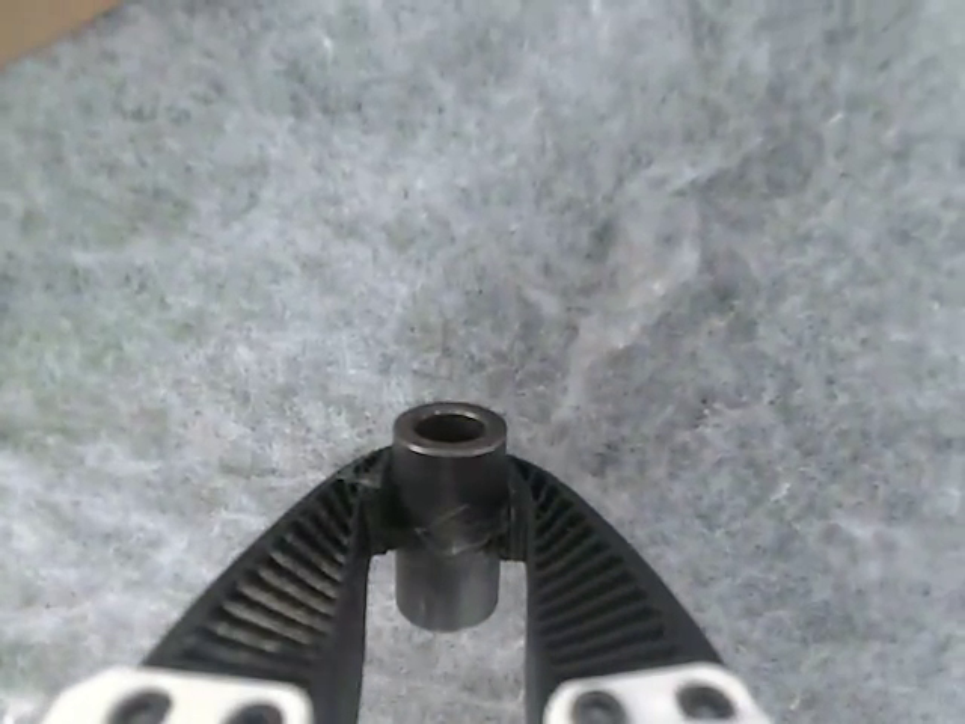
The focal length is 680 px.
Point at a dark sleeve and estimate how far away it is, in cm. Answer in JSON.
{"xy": [448, 506], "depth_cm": 10.9}
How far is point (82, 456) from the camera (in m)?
0.137
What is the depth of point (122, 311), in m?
0.133
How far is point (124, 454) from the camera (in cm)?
13.7
